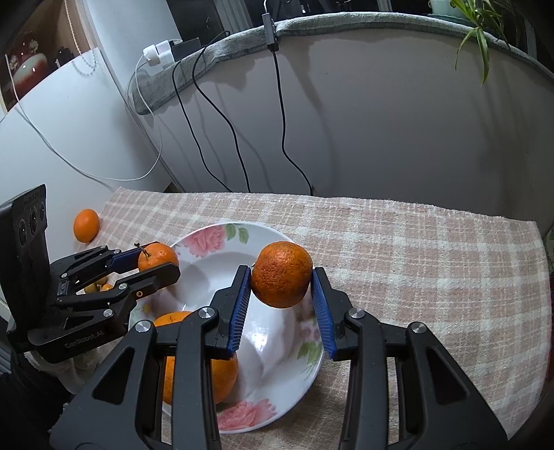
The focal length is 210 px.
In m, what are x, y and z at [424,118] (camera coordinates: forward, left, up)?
(0.254, -0.232, 0.159)

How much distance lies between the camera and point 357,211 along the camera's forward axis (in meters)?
0.207

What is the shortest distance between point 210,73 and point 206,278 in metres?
0.356

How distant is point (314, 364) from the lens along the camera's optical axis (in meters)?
0.102

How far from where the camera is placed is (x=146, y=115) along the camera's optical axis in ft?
1.448

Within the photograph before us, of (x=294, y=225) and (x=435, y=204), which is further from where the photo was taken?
(x=435, y=204)

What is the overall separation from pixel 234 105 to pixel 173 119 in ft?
0.602

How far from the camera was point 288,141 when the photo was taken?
39.7 cm

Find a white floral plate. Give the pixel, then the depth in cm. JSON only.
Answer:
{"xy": [211, 239], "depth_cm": 19.6}

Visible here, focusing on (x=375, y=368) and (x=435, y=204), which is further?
(x=435, y=204)

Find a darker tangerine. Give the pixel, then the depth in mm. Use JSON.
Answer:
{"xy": [282, 279], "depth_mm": 105}

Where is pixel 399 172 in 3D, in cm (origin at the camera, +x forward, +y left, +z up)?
(35.3, -22.9, 8.7)

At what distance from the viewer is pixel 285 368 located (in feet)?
0.374

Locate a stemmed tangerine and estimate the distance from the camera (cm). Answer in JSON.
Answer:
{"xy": [158, 260], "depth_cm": 14.8}

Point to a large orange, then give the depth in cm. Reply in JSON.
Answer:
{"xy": [222, 377], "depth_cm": 9.5}

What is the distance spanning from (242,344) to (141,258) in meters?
0.107

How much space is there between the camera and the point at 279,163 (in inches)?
17.73

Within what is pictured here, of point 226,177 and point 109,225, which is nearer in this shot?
point 109,225

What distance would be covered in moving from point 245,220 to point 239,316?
0.164 m

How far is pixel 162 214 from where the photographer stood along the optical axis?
0.296 meters

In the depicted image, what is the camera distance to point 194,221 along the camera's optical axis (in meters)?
0.265
